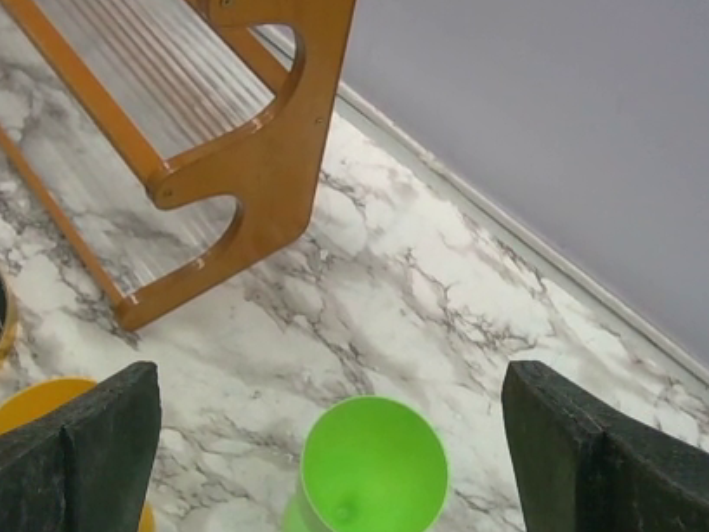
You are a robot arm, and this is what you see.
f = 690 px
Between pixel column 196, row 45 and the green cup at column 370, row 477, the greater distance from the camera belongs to pixel column 196, row 45.
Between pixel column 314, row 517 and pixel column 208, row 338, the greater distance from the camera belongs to pixel column 208, row 338.
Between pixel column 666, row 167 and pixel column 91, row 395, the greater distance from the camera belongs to pixel column 666, row 167.
